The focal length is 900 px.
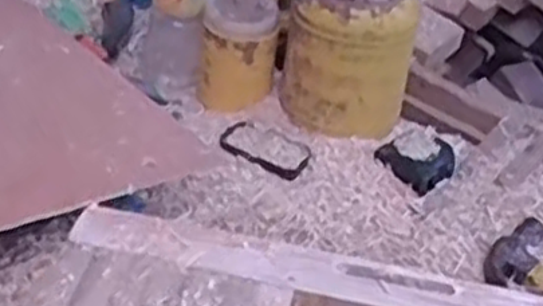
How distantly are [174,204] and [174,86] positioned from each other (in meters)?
0.21

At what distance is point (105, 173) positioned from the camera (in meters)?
0.84

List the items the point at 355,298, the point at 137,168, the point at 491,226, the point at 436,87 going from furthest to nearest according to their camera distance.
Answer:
the point at 436,87 → the point at 491,226 → the point at 137,168 → the point at 355,298

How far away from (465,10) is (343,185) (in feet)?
1.58

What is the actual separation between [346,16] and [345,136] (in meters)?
0.16

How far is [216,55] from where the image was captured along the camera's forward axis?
104.0cm

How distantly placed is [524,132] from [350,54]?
247mm

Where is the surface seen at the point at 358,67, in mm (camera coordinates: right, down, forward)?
(97, -95, 1002)

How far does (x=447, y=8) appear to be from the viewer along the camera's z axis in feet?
4.46

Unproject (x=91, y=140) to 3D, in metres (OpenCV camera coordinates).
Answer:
(-0.173, -0.012, 0.885)

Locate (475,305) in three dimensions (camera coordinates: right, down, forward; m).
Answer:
(0.165, 0.124, 0.724)

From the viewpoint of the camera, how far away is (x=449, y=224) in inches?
37.99

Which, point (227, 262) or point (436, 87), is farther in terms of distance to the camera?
point (436, 87)

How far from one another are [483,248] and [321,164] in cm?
21.0

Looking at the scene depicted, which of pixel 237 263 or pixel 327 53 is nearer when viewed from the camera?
pixel 237 263

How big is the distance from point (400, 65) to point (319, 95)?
0.10m

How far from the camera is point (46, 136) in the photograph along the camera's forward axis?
871mm

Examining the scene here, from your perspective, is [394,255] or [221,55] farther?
[221,55]

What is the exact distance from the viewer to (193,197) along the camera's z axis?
983 mm

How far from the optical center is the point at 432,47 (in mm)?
1278

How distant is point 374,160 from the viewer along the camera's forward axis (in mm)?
1044

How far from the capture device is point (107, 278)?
724 millimetres

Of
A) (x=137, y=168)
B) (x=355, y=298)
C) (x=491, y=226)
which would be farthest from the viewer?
(x=491, y=226)
